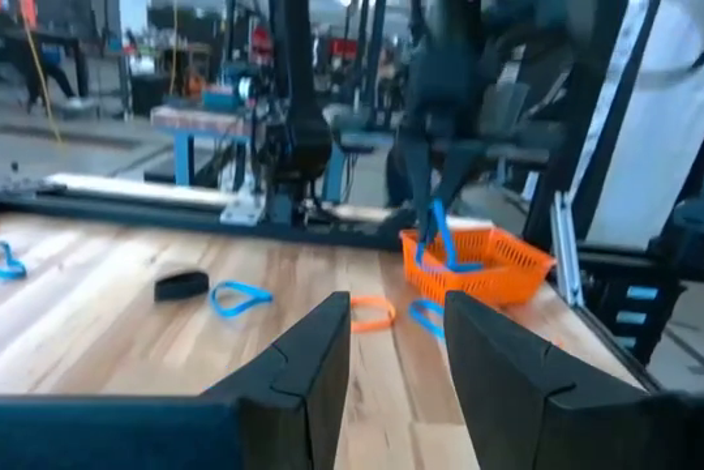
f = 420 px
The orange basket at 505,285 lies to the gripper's right.
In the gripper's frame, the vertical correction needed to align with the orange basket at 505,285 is 151 mm down.
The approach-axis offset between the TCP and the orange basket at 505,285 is 321 mm.
